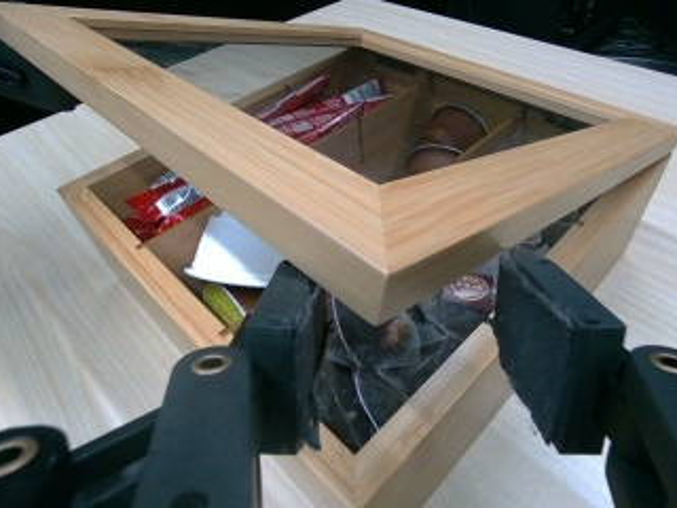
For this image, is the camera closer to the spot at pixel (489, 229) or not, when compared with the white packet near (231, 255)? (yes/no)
Yes.
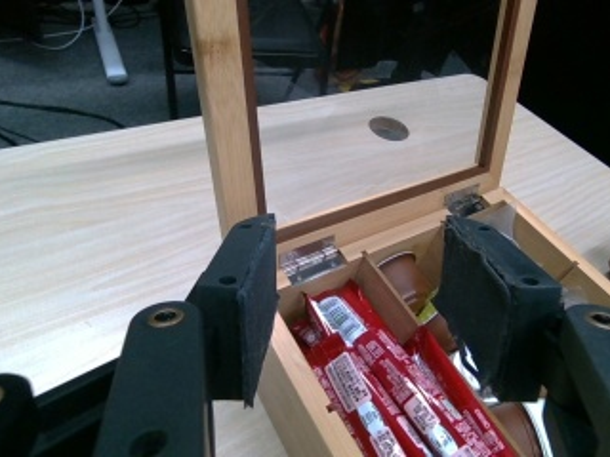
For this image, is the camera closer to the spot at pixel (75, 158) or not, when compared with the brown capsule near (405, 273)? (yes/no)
No.
